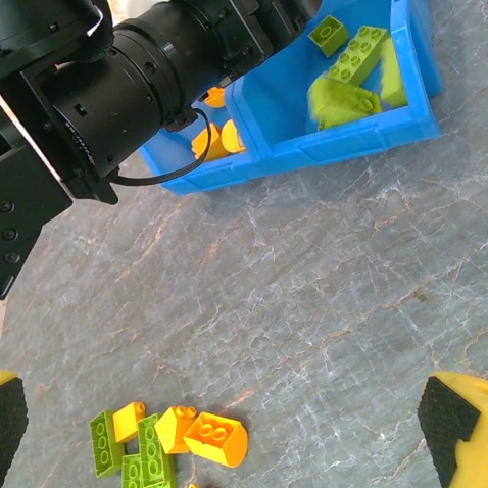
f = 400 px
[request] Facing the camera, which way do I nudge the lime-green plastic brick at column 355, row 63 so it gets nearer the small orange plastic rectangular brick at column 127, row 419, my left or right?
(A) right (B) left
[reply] A
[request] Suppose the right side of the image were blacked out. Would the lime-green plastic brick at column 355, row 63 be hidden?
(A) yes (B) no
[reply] A
